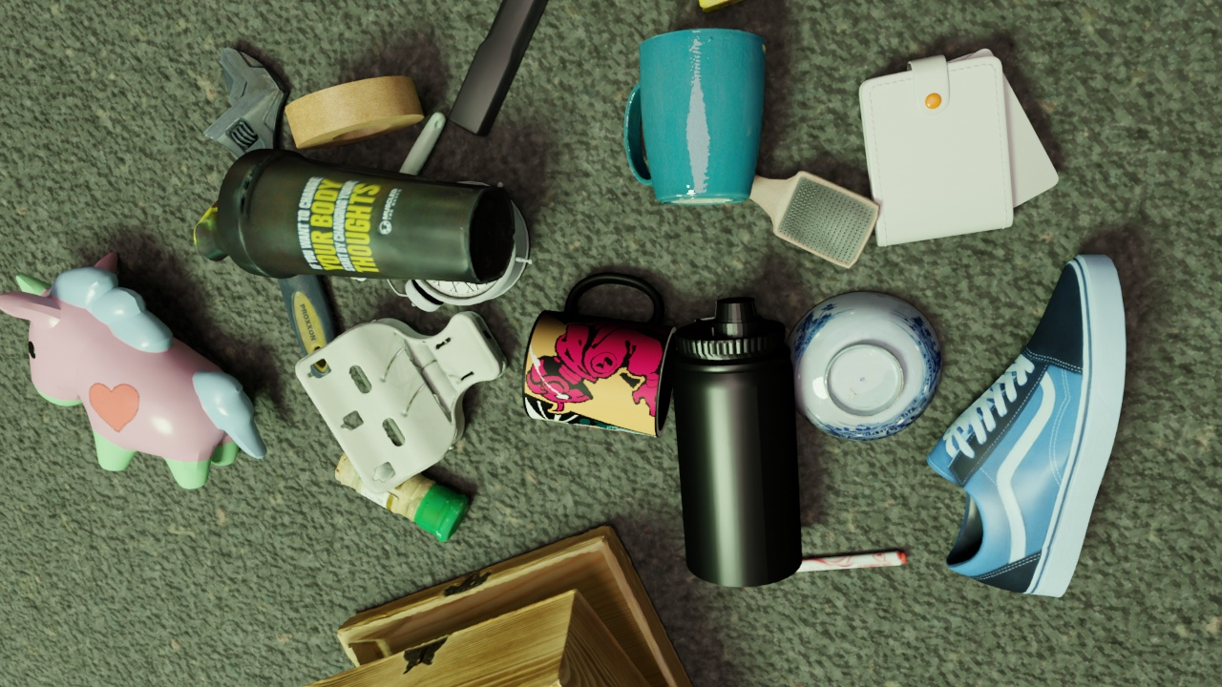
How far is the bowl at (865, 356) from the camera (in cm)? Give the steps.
Edge pixels: (792, 362), (942, 362)
Real size ≈ 10.6 cm
Size in pixels = 942 - 792 = 150 px
Focal length ≈ 880 px
Depth = focal length · real size / size in pixels = 880 · 10.6 / 150 = 62.2 cm
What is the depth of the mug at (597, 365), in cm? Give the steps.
Edge pixels: (600, 272), (600, 428)
Real size ≈ 11.6 cm
Size in pixels = 428 - 272 = 156 px
Depth = focal length · real size / size in pixels = 880 · 11.6 / 156 = 65.4 cm
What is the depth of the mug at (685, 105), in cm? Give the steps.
Edge pixels: (693, 29), (693, 204)
Real size ≈ 11.9 cm
Size in pixels = 204 - 29 = 175 px
Depth = focal length · real size / size in pixels = 880 · 11.9 / 175 = 59.8 cm
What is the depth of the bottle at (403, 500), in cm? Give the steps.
Edge pixels: (340, 456), (459, 525)
Real size ≈ 11.5 cm
Size in pixels = √((459 - 340)² + (525 - 456)²) = 138 px
Depth = focal length · real size / size in pixels = 880 · 11.5 / 138 = 73.3 cm
